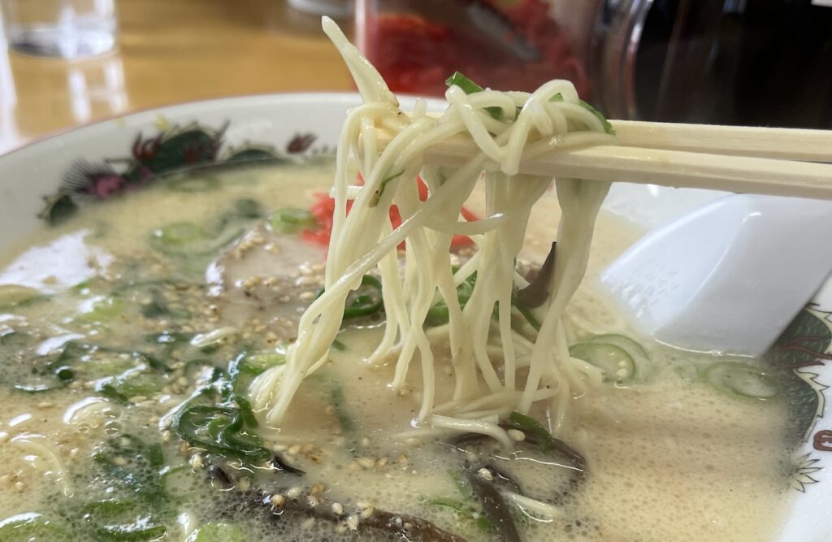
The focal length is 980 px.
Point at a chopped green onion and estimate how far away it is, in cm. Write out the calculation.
Position in the image: (218, 432)
Edge pixels: (176, 414), (270, 454)
Apparent size = √((270 - 176)² + (454 - 414)²) = 102 px
Real size ≈ 2.0 cm
Depth = focal length × real size / apparent size = 980 × 2.0 / 102 = 19.2 cm
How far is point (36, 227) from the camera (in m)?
0.246
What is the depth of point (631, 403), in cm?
21.2
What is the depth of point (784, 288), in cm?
22.0
